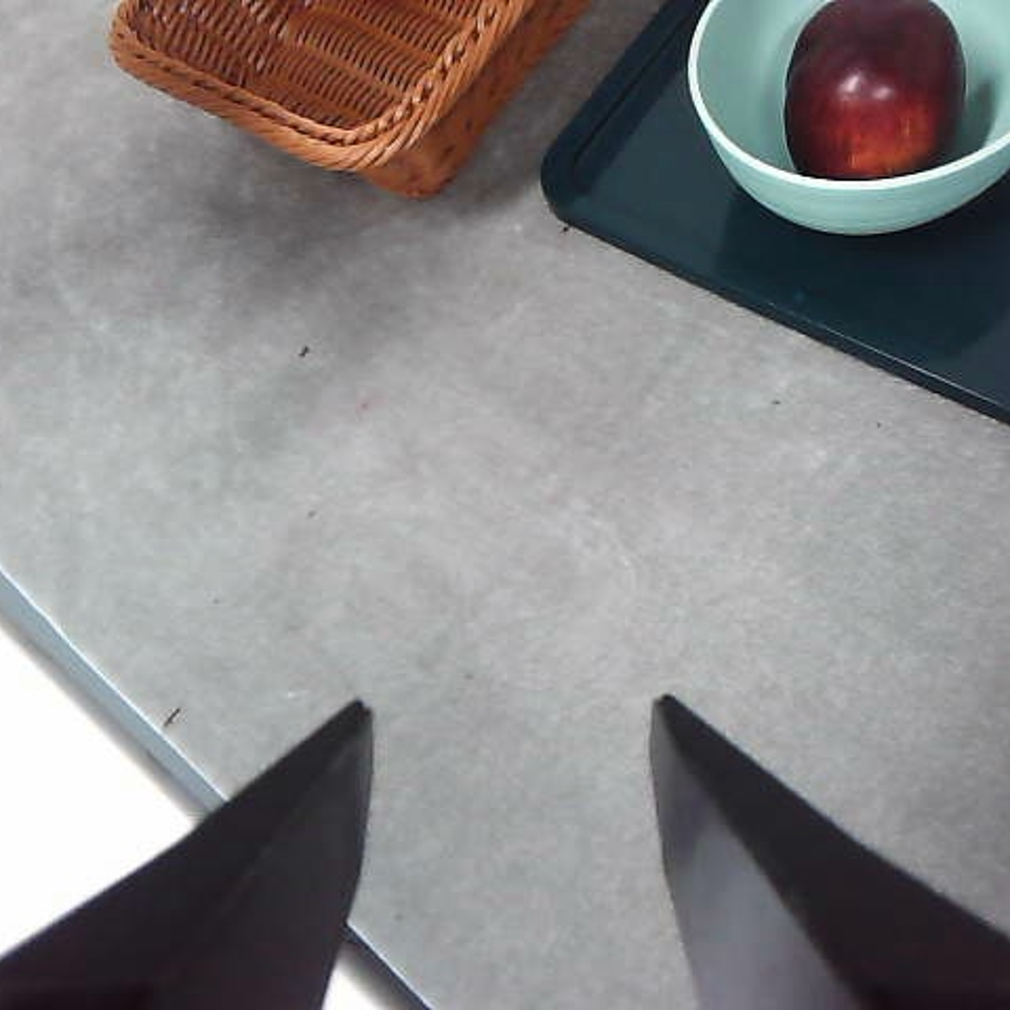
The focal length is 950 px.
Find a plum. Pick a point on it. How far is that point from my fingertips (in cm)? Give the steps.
Where the fingertips would meet: pixel (514, 730), depth ≈ 12.3 cm
Plum: pixel (874, 87), depth ≈ 30.2 cm
Ahead = object depth - fingertip depth = 30.2 - 12.3 = 17.9 cm
Right of the fingertips ≈ 11.5 cm
Down from the fingertips ≈ -16.1 cm
Straight-line distance = √(ahead² + right² + down²) = √(17.9² + 11.5² + (-16.1)²) = 26.7 cm
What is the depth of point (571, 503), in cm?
34.0
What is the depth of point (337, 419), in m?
0.385
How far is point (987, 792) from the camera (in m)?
0.270
